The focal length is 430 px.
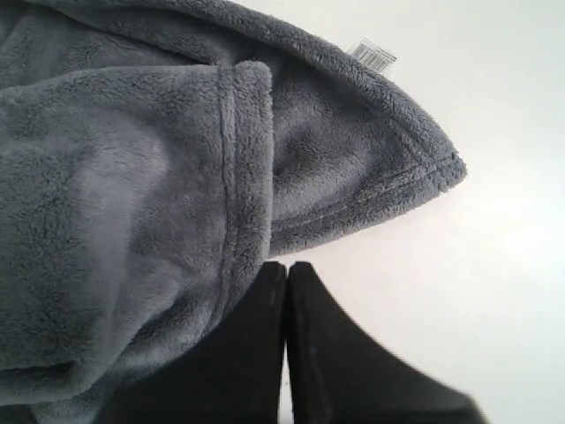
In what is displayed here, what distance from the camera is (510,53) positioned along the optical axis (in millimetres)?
280

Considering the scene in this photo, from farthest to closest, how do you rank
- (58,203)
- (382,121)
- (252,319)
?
(382,121) → (58,203) → (252,319)

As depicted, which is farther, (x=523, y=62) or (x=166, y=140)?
(x=523, y=62)

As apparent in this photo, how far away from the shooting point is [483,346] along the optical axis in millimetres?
264

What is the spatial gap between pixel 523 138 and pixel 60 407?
0.31m

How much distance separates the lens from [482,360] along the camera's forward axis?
0.26 meters

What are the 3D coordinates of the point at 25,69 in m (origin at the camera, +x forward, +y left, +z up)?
(0.259, 0.151, 0.074)

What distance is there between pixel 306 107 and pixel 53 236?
157mm

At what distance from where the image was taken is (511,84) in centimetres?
27.8

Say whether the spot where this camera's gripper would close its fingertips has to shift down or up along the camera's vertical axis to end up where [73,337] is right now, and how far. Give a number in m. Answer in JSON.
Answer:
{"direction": "down", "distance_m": 0.025}

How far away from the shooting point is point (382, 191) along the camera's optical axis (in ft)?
0.86

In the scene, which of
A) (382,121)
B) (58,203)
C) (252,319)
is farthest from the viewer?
(382,121)

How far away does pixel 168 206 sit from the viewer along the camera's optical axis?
21.9cm

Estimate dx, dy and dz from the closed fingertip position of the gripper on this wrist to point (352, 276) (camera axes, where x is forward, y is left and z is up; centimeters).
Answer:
(14.5, -4.2, -1.6)

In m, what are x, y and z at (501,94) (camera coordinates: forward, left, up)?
(0.277, -0.139, 0.063)

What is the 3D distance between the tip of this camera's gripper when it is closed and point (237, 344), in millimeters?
47

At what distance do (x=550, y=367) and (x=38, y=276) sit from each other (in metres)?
0.28

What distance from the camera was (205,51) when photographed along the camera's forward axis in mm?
261

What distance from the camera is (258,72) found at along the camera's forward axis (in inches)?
7.73

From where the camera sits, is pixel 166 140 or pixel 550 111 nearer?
pixel 166 140

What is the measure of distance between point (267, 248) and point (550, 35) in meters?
0.23

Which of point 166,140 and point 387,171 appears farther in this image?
point 387,171

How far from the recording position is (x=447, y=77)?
0.28m

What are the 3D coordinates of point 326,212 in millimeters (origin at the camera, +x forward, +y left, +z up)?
(266, -27, -11)

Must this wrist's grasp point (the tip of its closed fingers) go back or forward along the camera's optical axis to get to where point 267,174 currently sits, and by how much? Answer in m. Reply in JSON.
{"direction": "forward", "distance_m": 0.086}

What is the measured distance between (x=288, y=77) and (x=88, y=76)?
4.58 inches

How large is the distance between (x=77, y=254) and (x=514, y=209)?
24.6 cm
